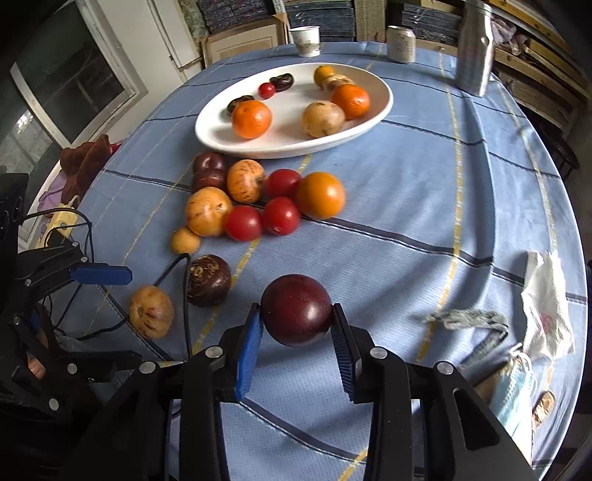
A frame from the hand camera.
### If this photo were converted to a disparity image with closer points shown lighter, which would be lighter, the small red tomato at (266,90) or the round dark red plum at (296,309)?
the round dark red plum

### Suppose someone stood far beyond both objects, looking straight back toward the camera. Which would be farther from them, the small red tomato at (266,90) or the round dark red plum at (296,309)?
the round dark red plum

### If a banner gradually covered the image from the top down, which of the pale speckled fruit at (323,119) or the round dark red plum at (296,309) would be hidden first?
the pale speckled fruit

